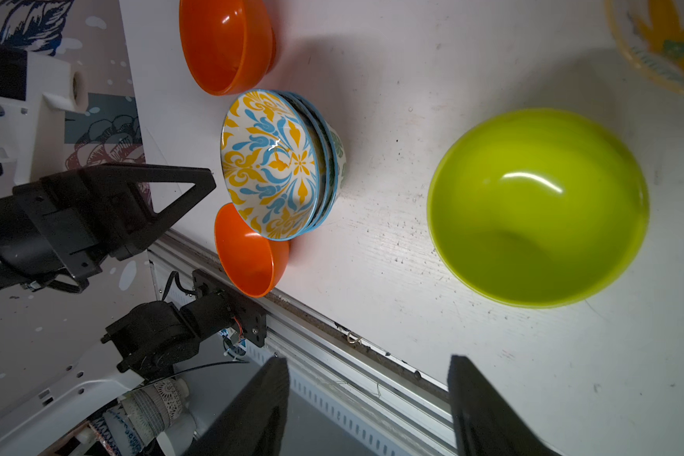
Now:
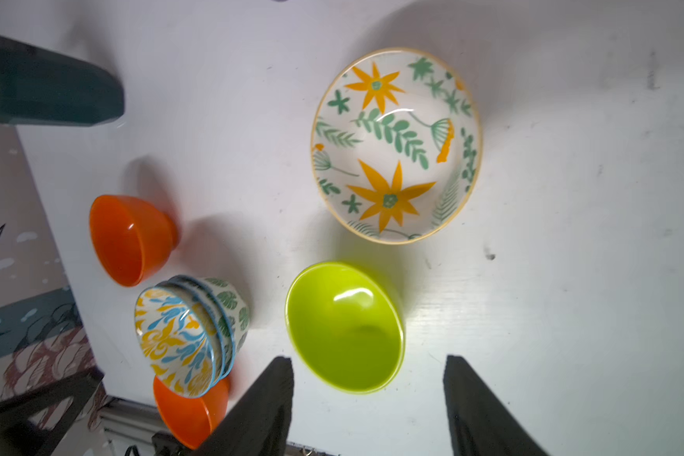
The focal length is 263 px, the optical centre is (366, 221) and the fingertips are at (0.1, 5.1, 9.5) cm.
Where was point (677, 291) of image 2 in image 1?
out of view
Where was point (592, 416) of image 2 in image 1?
out of view
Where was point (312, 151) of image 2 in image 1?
out of view
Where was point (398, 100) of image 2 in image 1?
out of view
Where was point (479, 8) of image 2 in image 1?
out of view
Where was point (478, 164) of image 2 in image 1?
out of view
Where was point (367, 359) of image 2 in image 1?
[512, 273]
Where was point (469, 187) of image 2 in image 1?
out of view
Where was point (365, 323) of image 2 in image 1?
[516, 231]
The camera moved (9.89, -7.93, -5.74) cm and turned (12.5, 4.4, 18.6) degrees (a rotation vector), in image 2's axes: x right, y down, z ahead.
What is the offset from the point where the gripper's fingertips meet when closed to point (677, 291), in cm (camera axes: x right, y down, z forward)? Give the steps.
Same point in image 1: out of view, so can't triangulate
Depth by eye ≈ 17.8 cm
Right of the camera ≈ 21.1 cm
Down from the camera ≈ 4.5 cm
Offset = (right, down, depth) − fingertips = (21.1, 4.5, 17.8) − (0.1, 5.1, 9.5) = (21.0, -0.6, 8.3) cm
Would the fingertips close on that exact spot? no
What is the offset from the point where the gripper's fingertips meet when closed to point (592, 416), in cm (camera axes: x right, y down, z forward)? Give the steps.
Same point in image 1: out of view, so can't triangulate
Depth by eye ≈ 21.2 cm
Right of the camera ≈ 18.3 cm
Down from the camera ≈ 14.8 cm
Offset = (right, down, depth) − fingertips = (18.3, 14.8, 21.2) − (0.1, 5.1, 9.5) = (18.2, 9.7, 11.7) cm
Would the fingertips close on that exact spot? no
